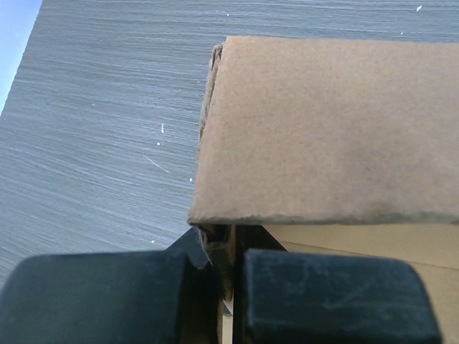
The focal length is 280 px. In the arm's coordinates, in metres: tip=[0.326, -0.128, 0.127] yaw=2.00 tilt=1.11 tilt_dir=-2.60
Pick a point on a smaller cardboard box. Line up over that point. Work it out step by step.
Smaller cardboard box: at (328, 136)
Spot straight below the gripper: (255, 217)
Offset right in the picture ≈ 0.044 m
Offset up in the picture ≈ 0.010 m
Picture right, in the arm's axes = (cos(yaw), sin(yaw)) = (cos(2.00), sin(2.00)) = (-0.416, 0.909)
Picture up, in the arm's axes = (-sin(yaw), cos(yaw)) = (-0.909, -0.416)
Move = offset right × picture right + offset up × picture up = 0.044 × (-0.416, 0.909) + 0.010 × (-0.909, -0.416) = (-0.027, 0.036) m
New position = tip + move = (0.326, -0.128) + (-0.027, 0.036) = (0.299, -0.092) m
Distance to move = √((-0.027)² + 0.036²) = 0.045 m
Lined up before the move (within 0.02 m)? 0.045 ≥ 0.02, so no
